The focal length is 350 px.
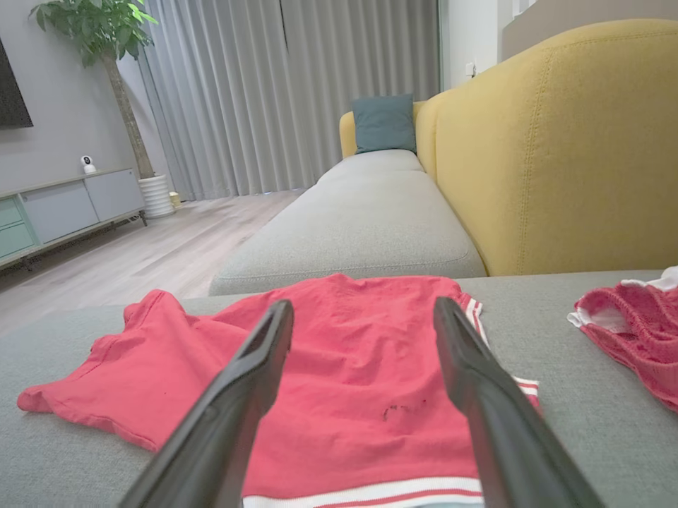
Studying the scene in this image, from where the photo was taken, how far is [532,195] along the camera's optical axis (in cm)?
51.8

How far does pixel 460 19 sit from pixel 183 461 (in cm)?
283.3

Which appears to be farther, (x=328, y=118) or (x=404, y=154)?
(x=328, y=118)

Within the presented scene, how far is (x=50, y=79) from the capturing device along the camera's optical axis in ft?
8.982

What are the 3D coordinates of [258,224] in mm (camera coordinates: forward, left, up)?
(2578, 581, 212)

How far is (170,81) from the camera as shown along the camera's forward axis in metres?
3.763

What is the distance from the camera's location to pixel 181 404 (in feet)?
0.923

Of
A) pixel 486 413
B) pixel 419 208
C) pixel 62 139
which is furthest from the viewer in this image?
pixel 62 139

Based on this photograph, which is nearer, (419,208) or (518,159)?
(518,159)

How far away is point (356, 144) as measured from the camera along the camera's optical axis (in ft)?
9.042

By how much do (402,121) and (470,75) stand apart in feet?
1.975

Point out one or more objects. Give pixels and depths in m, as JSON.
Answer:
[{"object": "grey wall", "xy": [69, 113], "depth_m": 2.876}, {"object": "leafy plant", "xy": [97, 22], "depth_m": 2.897}, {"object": "white ribbed pot", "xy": [157, 195], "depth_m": 3.318}, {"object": "teal cushion", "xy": [385, 123], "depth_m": 2.673}, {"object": "low cabinet", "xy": [13, 222], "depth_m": 2.043}, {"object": "mustard-yellow backrest", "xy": [577, 142], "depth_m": 0.472}]

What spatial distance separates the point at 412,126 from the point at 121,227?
2630 millimetres

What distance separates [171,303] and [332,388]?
23.2cm

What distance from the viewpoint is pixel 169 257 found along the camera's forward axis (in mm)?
2105

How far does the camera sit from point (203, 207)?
3.629 m

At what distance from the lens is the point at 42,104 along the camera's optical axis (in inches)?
104.68

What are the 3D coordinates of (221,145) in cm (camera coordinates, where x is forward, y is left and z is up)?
(389.9, 125.4, 115.4)
